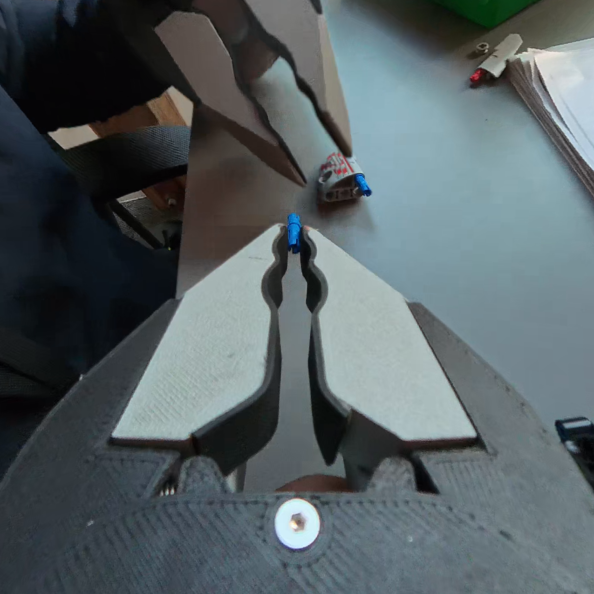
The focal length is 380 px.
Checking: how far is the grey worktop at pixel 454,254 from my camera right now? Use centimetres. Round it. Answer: 18 centimetres.
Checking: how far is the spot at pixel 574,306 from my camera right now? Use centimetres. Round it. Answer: 16 centimetres.
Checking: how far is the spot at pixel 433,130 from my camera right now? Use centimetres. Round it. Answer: 22 centimetres.
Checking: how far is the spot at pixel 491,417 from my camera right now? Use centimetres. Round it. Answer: 7 centimetres.
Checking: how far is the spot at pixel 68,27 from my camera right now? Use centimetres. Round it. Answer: 28 centimetres.
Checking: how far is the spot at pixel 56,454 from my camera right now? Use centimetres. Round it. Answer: 6 centimetres.
